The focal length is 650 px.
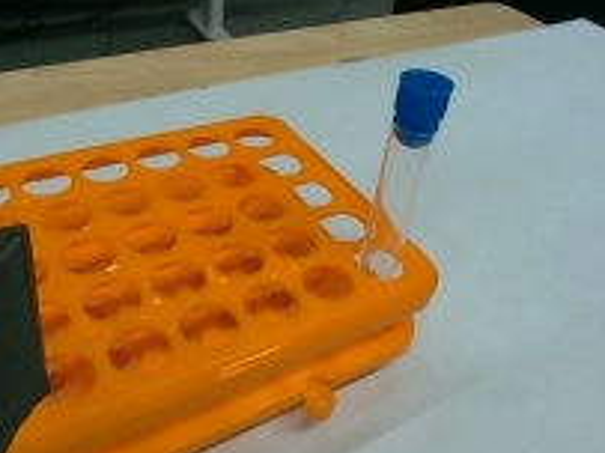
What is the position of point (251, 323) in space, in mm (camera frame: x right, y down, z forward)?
(-16, 30, 202)

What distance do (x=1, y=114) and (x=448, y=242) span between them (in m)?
0.28

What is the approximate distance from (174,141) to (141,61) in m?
0.22

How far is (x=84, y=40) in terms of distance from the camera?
1.79 meters

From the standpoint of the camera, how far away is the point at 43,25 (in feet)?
6.00

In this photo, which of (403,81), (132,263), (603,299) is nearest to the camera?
(403,81)

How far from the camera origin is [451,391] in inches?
9.97

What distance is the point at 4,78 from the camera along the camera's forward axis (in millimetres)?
422

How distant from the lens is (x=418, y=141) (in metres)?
0.20

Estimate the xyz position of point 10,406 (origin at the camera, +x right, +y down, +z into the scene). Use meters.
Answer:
(-0.036, 0.022, 0.078)

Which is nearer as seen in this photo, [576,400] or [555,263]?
[576,400]

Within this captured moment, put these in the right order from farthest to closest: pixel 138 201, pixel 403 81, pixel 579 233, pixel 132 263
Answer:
pixel 579 233 → pixel 138 201 → pixel 132 263 → pixel 403 81

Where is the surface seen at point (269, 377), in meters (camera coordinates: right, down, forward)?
(-0.011, 0.048, 0.208)

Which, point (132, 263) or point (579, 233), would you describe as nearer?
point (132, 263)

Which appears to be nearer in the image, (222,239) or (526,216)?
(222,239)

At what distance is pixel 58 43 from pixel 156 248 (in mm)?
1728

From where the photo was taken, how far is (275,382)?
0.706 ft

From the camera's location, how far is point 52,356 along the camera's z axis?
0.18m

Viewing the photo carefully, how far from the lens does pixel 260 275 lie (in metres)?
0.22

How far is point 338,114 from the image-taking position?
407mm

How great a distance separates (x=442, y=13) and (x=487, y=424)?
1.577 ft

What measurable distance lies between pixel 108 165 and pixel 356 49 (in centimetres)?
32.3

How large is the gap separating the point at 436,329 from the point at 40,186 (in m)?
0.17
